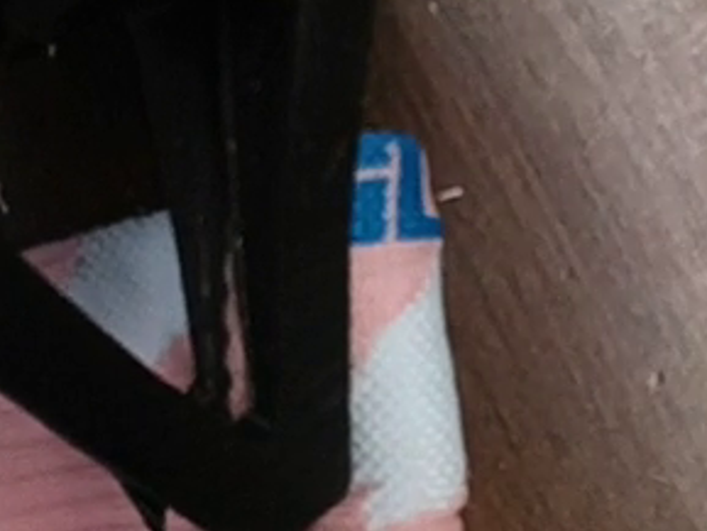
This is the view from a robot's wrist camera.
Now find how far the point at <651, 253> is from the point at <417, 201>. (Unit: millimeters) 33 mm
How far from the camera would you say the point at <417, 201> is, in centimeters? 9.3 cm
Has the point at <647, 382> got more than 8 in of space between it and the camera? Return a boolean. false
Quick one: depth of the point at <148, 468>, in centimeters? 7.4 cm
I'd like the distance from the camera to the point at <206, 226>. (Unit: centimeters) 8.9 cm
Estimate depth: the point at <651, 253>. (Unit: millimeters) 102 mm
